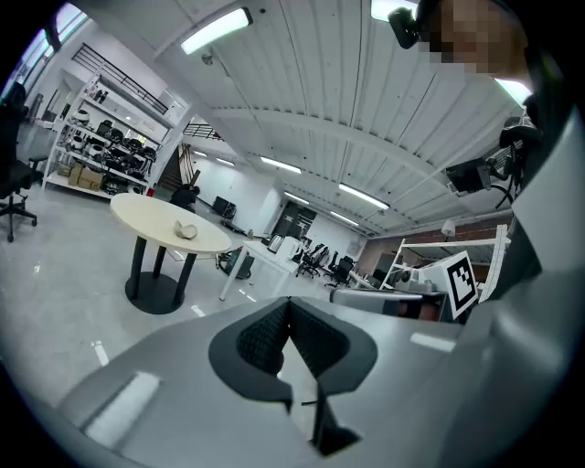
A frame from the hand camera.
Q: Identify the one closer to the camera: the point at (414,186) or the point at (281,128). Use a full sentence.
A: Comparing how far the point at (414,186) and the point at (281,128) are from the camera, the nearer is the point at (414,186).
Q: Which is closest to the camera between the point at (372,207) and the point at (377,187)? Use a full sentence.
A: Of the point at (377,187) and the point at (372,207), the one nearer the lens is the point at (377,187).
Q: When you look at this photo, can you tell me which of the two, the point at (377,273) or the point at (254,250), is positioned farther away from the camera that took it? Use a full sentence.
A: Measured from the camera, the farther of the point at (377,273) and the point at (254,250) is the point at (377,273).
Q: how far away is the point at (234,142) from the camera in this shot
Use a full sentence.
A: The camera depth at the point at (234,142) is 3.93 m.
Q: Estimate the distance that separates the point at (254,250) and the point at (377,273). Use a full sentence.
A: The direct distance between the point at (254,250) and the point at (377,273) works out to 3.47 m.
